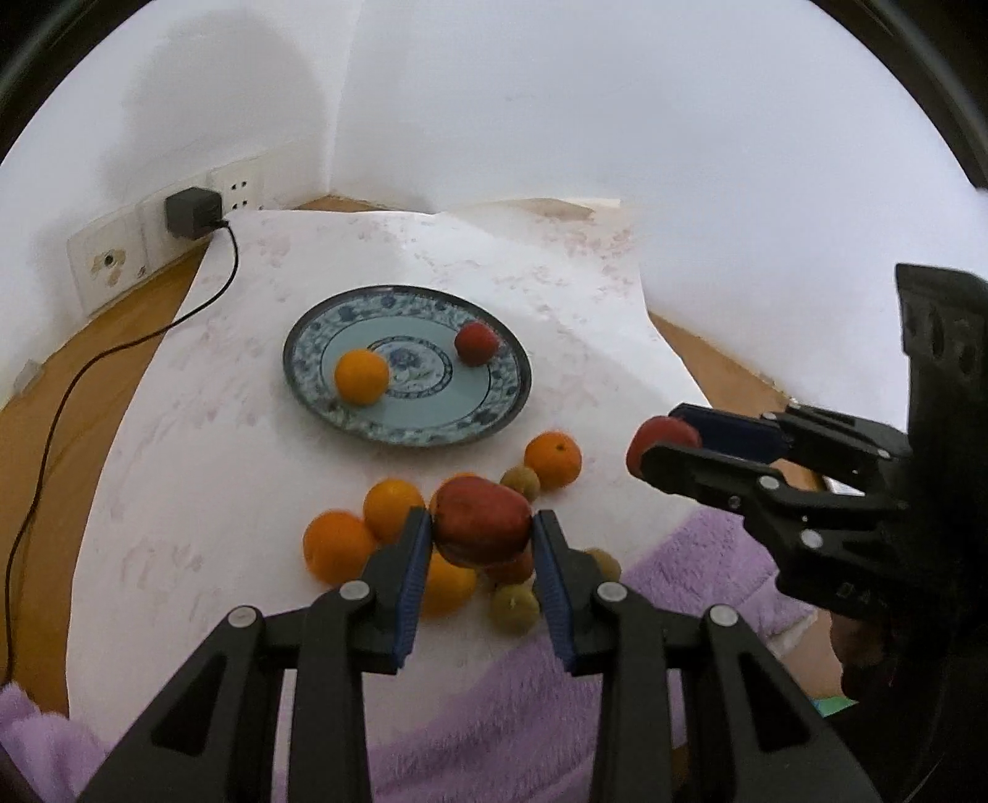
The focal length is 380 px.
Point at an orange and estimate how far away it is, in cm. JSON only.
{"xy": [389, 503], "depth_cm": 16.8}
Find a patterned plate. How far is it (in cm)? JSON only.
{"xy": [437, 403], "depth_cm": 25.2}
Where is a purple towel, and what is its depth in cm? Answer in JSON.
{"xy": [519, 737], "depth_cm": 12.3}
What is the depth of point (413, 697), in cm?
13.5
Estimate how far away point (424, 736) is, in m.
0.12
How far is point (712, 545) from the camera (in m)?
0.22
